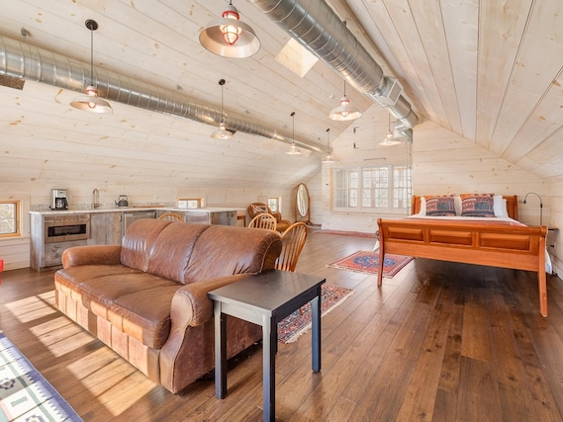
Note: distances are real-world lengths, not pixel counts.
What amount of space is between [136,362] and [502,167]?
19.7 feet

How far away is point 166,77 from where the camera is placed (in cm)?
369

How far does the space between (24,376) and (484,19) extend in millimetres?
3249

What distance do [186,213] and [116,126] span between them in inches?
76.4

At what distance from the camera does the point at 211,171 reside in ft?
21.7

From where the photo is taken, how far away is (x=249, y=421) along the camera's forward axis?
146 cm

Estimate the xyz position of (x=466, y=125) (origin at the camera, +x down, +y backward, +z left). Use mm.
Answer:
(-1205, -4050, -2583)

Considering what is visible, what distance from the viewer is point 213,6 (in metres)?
2.96

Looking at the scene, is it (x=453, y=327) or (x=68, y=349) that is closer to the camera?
(x=68, y=349)

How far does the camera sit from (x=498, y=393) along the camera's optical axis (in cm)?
166

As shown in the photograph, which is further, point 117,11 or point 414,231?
point 414,231

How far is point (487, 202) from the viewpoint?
15.6 ft

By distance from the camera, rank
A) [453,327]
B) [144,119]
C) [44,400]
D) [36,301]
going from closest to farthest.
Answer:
[44,400] → [453,327] → [36,301] → [144,119]

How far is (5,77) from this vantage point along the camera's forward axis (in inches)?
111

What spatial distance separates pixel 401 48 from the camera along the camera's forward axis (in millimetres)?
2513

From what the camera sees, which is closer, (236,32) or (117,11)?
(236,32)

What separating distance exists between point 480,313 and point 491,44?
7.69 ft

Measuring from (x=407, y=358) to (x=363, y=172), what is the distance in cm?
660

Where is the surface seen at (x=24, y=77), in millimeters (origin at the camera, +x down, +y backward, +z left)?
(-1203, -2572, 2316)

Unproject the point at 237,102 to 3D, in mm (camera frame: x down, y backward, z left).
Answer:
(-1775, -4688, 711)

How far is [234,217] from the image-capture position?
5.90m

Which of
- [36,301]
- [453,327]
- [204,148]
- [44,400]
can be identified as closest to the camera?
[44,400]

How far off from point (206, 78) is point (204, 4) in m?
1.08
